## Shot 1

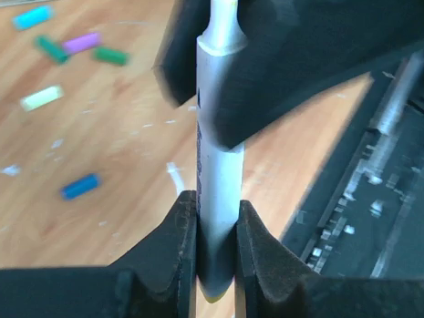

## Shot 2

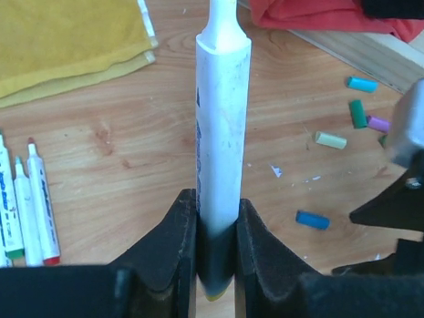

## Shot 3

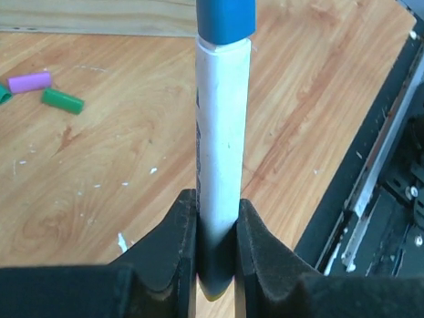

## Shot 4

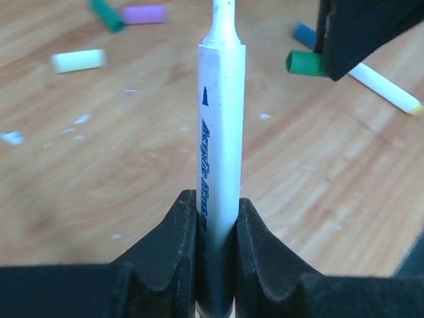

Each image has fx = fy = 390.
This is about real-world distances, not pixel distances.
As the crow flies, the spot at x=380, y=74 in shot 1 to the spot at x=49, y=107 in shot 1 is 0.35 m.
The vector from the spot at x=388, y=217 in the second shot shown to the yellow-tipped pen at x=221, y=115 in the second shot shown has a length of 0.26 m.
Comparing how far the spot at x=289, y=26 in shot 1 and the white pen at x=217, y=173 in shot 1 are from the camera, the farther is the white pen at x=217, y=173 in shot 1.
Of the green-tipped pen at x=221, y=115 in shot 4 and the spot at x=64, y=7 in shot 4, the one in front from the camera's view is the green-tipped pen at x=221, y=115 in shot 4.
